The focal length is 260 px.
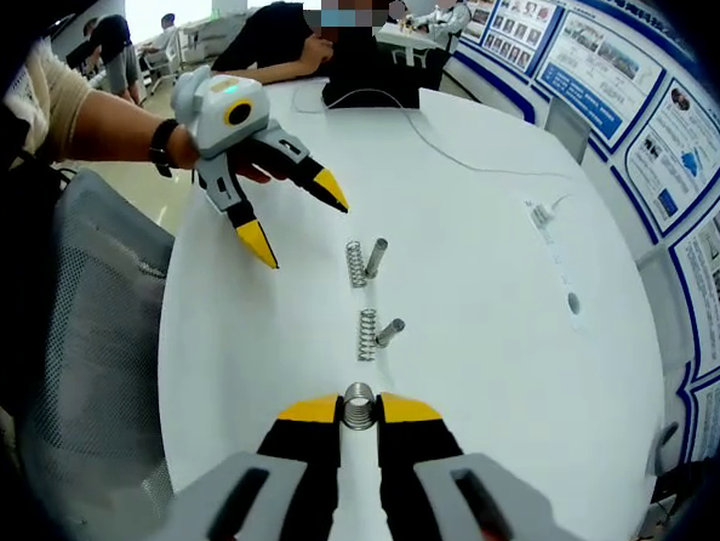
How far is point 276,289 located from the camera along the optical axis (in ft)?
0.848

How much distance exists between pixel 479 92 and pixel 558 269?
10.754 feet

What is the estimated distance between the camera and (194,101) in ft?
0.477

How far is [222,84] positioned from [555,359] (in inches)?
19.55

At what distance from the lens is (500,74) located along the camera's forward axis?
6.462 feet

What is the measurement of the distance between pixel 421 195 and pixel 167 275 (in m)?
0.359

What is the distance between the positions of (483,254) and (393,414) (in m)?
0.300

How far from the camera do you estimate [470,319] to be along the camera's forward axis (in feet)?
0.911

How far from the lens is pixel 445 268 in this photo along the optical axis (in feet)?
1.003

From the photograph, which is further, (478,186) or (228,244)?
(478,186)

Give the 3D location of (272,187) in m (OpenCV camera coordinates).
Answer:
(-0.120, -0.114, 0.324)

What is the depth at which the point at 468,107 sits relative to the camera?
0.604m

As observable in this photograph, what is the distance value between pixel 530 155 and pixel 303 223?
638 millimetres

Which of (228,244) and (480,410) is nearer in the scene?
(480,410)

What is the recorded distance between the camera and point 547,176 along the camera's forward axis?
0.506 metres

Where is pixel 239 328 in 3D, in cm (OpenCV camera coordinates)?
(-12.1, 5.7, 23.2)

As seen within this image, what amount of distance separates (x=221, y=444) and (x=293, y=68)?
73.9 centimetres

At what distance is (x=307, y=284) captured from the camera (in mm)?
267

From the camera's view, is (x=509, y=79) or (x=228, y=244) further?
(x=509, y=79)

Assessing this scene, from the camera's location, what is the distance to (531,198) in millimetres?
430

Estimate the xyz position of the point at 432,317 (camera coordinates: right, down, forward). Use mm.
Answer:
(80, 51, 272)

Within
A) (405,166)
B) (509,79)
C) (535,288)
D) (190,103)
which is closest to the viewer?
(190,103)

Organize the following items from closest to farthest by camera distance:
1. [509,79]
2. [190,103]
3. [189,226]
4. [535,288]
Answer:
1. [190,103]
2. [189,226]
3. [535,288]
4. [509,79]
